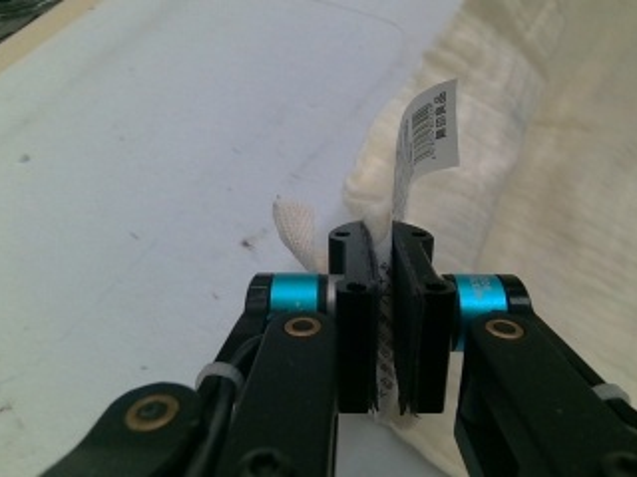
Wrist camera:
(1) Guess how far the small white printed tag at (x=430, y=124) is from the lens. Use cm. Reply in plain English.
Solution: Depth: 12.8 centimetres.
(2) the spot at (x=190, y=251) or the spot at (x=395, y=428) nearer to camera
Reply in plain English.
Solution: The spot at (x=395, y=428), by the look of it.
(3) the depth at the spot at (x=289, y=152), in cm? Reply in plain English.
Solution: About 22.1 centimetres.
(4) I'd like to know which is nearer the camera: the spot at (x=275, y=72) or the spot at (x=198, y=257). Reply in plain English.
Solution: The spot at (x=198, y=257) sits closer.
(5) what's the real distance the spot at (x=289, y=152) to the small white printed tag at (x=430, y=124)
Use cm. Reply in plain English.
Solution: ~10.6 centimetres
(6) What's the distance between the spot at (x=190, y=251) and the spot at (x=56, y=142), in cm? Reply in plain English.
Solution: Somewhere around 12.9 centimetres.
